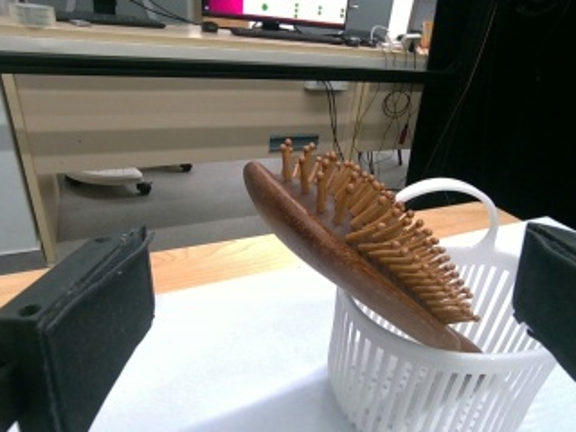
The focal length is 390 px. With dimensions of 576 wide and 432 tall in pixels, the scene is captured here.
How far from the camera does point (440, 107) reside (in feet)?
4.387

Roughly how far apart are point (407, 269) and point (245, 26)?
1650 millimetres

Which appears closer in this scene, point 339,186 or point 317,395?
point 339,186

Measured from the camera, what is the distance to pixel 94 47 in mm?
1051

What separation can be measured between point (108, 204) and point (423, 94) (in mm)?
1352

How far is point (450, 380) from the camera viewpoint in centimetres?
19.2

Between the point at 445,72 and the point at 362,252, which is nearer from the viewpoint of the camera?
the point at 362,252

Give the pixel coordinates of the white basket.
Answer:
(438, 378)

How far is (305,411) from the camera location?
24.9 cm

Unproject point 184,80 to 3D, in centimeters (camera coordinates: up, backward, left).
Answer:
(43.4, -124.5, 33.0)

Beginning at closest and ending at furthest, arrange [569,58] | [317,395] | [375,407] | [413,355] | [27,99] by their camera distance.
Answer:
[413,355] < [375,407] < [317,395] < [27,99] < [569,58]

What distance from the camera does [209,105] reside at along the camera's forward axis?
4.334 feet

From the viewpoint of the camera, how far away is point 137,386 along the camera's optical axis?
0.254 m

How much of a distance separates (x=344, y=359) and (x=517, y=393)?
9.1 centimetres

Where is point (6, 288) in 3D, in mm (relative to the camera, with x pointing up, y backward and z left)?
(-65, -347, 251)

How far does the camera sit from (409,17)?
4.430 meters

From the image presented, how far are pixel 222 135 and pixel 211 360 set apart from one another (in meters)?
1.206

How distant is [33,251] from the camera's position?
1.281 m
